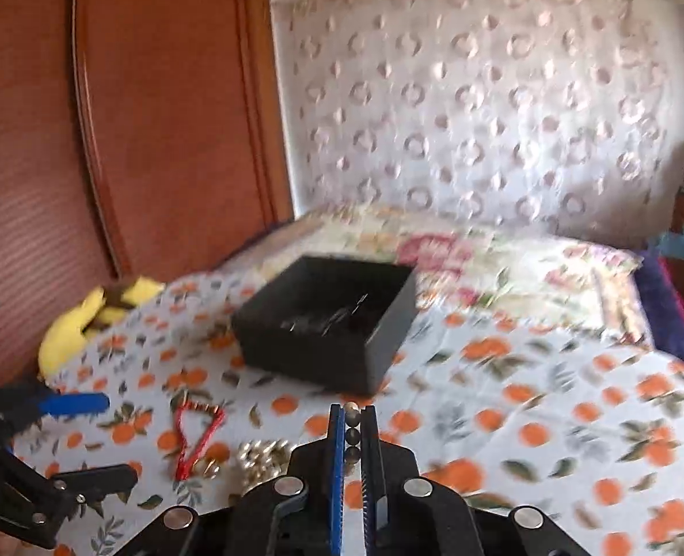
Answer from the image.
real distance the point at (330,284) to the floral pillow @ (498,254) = 89.9 centimeters
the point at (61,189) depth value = 69.4 centimeters
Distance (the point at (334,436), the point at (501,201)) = 209.2 centimeters
